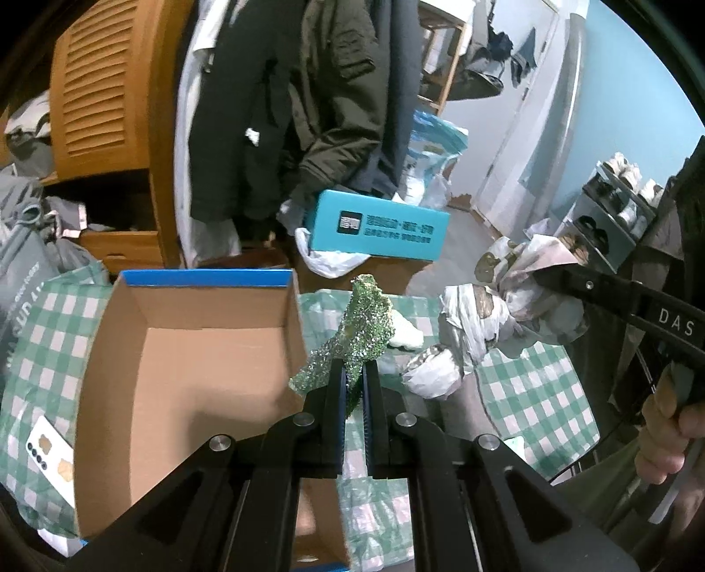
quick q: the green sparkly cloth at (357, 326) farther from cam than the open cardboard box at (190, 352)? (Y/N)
N.
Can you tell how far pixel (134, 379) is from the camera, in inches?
I'd say 10 in.
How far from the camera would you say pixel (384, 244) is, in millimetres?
That's 632 mm.
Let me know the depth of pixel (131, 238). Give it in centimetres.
About 62 cm from the camera.
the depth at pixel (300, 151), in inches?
22 in.
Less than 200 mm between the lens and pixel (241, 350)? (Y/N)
N.
